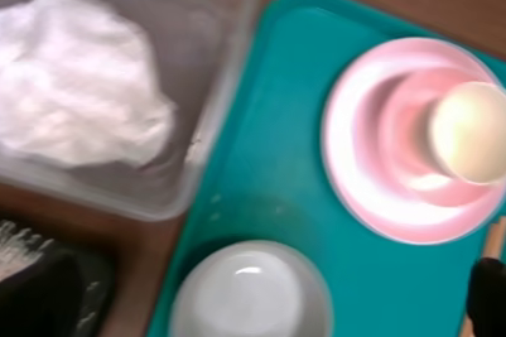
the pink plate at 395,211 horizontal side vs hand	Right.
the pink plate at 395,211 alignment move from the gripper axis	Right 10.7 centimeters / down 15.9 centimeters.
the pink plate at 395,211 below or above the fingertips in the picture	Above.
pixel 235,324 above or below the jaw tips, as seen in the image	Below.
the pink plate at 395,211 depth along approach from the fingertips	23.1 centimeters.
